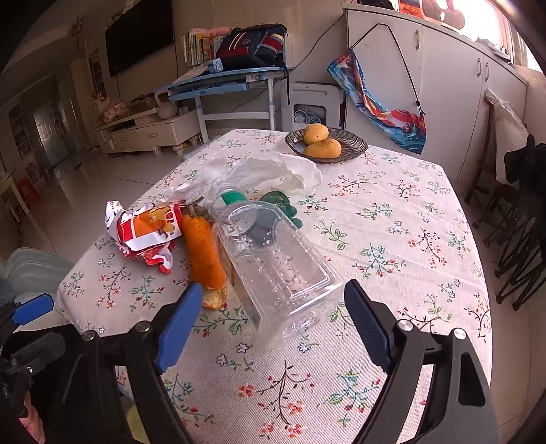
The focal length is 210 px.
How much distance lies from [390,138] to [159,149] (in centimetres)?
176.4

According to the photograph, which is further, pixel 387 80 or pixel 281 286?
pixel 387 80

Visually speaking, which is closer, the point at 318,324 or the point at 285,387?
the point at 285,387

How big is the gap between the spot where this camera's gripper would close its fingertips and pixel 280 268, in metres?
0.016

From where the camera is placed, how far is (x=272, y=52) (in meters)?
0.761

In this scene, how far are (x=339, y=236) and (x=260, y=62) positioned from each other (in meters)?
1.011

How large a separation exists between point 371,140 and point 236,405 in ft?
4.069

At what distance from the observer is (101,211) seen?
1071 mm

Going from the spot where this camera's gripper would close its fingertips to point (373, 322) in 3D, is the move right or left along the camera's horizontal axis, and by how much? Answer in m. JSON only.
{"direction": "right", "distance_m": 0.040}

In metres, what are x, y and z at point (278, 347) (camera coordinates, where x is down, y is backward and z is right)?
(0.086, -0.137, 0.004)

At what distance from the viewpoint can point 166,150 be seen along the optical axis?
160.2cm

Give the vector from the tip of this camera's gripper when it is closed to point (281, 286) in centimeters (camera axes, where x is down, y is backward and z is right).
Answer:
(-0.5, 1.7, 0.4)

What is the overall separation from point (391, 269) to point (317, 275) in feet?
0.345

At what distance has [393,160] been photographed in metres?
0.334

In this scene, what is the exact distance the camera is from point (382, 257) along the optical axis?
0.619 feet

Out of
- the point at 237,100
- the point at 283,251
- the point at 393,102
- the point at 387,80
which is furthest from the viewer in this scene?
the point at 237,100

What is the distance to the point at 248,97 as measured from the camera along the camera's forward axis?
129.8cm

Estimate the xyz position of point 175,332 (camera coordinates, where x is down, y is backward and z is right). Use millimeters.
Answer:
(43, -73, -41)

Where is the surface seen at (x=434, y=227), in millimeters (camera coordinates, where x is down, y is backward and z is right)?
(-2, -207, 204)

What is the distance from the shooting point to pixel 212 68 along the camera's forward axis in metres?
0.806

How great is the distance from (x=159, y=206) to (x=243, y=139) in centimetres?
28.4

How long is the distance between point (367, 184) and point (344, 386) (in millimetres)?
259

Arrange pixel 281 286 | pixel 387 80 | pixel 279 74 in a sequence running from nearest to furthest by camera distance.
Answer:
1. pixel 281 286
2. pixel 387 80
3. pixel 279 74

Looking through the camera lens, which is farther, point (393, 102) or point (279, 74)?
point (279, 74)

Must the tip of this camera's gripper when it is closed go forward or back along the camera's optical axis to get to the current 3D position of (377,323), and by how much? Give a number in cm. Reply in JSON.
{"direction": "back", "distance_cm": 5.8}

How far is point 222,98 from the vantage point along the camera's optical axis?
135.9 centimetres

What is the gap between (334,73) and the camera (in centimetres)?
82.2
